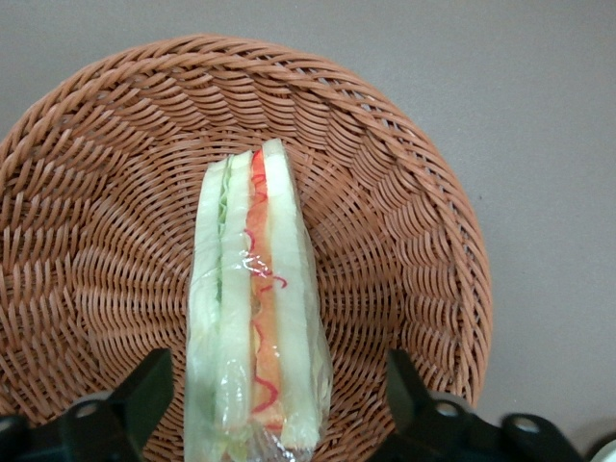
sandwich pixel: (x=254, y=308)
larger camera distance pixel (x=216, y=237) or pixel (x=428, y=431): Pixel (x=216, y=237)
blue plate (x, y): Can't see any blue plate
real distance the basket at (x=404, y=231) to pixel (x=189, y=115): 0.143 metres
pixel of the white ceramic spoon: White ceramic spoon not found
